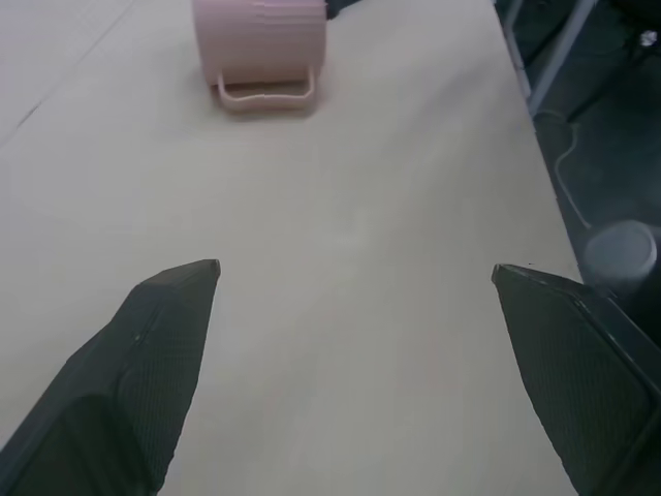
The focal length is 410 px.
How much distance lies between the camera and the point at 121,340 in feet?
0.205

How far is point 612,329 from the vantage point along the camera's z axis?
0.065 metres

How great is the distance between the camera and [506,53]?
0.407 m

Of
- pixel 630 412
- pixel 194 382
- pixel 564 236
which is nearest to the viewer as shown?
pixel 630 412

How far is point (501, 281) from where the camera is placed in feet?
0.328

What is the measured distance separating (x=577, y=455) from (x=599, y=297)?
0.028m

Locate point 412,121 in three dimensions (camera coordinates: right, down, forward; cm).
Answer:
(6.8, -10.6, 33.5)

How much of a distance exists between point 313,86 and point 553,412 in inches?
11.61

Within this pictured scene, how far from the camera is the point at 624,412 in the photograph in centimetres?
6.0

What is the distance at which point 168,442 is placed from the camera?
2.78 inches

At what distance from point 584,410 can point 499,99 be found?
1.143 feet

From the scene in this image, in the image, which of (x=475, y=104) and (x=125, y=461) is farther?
(x=475, y=104)

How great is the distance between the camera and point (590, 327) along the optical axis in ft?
0.219

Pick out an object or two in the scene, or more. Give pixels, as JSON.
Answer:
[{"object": "mug", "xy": [263, 40]}]

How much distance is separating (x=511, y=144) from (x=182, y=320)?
31.2 cm

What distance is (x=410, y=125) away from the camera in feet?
1.090

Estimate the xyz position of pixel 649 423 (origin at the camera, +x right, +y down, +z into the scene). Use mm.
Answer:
(44, 24, 56)
